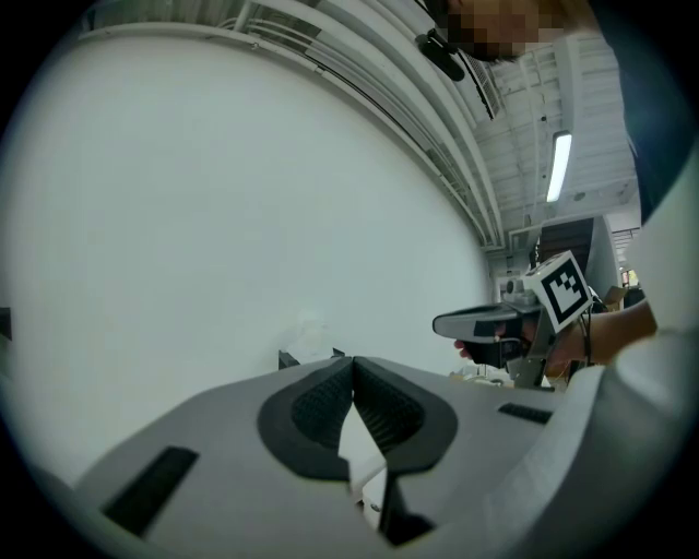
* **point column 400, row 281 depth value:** 30.9in
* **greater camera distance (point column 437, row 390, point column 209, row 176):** point column 209, row 176
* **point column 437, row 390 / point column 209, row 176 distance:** 23.7in
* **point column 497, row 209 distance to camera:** 63.6in
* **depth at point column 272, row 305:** 16.3in
